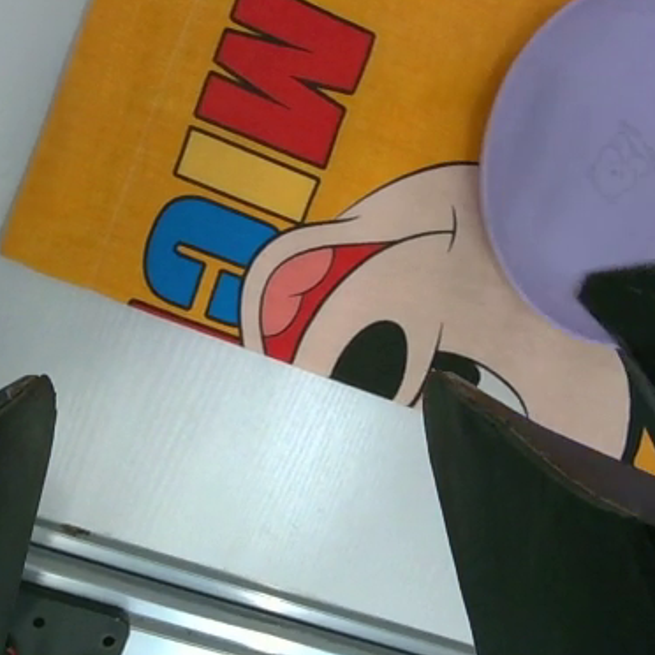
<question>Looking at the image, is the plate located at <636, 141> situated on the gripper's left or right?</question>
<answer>Right</answer>
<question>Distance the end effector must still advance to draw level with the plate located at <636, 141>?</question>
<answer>About 240 millimeters</answer>
